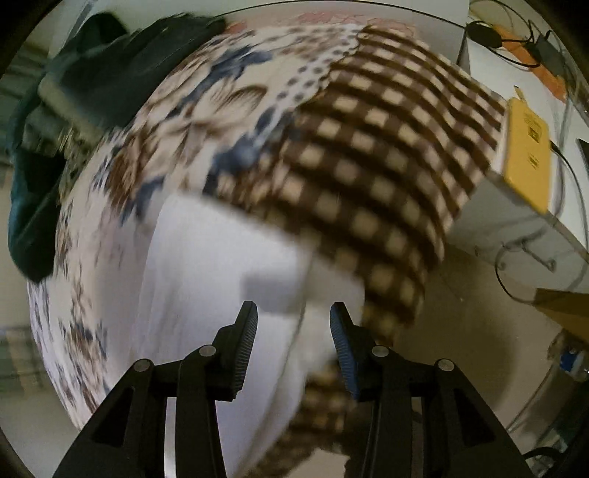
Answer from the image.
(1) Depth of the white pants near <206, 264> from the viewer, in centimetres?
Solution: About 18.8 cm
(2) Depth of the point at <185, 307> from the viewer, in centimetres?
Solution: About 19.6 cm
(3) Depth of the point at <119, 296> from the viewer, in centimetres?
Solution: About 24.6 cm
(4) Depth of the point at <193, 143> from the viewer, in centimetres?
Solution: About 21.9 cm
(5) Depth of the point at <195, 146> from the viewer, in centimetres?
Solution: About 21.7 cm
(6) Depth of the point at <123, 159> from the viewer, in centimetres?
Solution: About 27.4 cm
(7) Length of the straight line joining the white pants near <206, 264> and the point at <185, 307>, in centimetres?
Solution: About 5.2 cm
